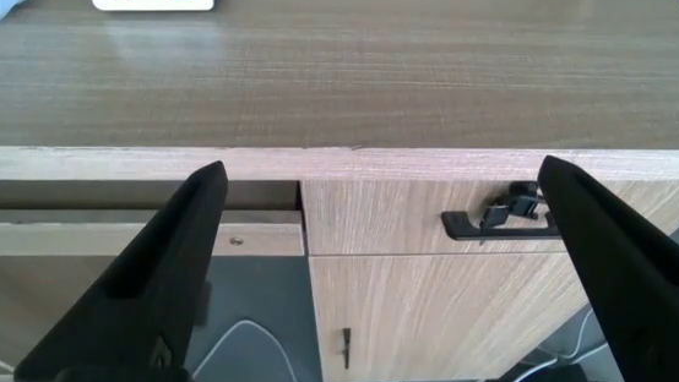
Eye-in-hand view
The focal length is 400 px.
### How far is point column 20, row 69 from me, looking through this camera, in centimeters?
Point column 20, row 69 sits about 29.3 centimeters away.

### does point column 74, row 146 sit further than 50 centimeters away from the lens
No

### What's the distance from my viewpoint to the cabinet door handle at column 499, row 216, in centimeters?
32.9 centimeters or so.

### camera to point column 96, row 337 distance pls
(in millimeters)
Maybe 68 millimeters.

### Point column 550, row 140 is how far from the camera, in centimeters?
26.5 centimeters, roughly.

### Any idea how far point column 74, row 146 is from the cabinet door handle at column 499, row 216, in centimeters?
About 31.2 centimeters apart.

